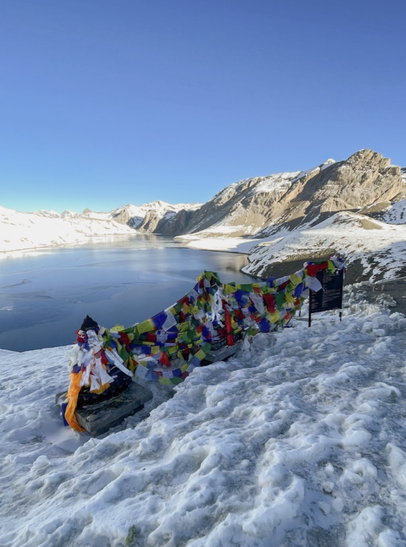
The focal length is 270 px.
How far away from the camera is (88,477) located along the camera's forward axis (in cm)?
374

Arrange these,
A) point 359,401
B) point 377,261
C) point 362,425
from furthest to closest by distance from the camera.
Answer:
point 377,261 → point 359,401 → point 362,425

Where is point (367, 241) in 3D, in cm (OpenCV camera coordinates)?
(2034, -389, 3316)

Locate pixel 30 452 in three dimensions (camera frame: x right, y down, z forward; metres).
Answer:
(-3.09, 3.21, 4.82)

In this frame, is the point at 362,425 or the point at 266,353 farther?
the point at 266,353

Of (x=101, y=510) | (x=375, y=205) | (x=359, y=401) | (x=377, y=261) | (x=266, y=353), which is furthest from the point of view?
(x=375, y=205)

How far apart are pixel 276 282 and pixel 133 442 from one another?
20.2 ft

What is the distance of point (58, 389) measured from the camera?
7129 mm

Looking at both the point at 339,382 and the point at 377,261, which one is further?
the point at 377,261

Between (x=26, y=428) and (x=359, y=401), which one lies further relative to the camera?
(x=26, y=428)

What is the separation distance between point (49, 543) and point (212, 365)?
4534 mm

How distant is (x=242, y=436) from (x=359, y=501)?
5.25 feet

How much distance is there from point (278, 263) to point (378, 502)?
37096 mm

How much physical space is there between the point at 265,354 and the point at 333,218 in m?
55.6

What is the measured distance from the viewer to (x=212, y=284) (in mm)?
7902

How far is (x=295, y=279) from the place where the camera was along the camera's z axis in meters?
8.79

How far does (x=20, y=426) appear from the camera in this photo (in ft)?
18.5

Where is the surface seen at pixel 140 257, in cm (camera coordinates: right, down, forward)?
(-1412, -351, 6038)

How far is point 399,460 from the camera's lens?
3.27 m

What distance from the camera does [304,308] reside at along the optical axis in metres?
11.8

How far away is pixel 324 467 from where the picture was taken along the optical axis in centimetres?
331

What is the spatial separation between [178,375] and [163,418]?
1.85 metres

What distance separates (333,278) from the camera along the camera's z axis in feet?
29.9
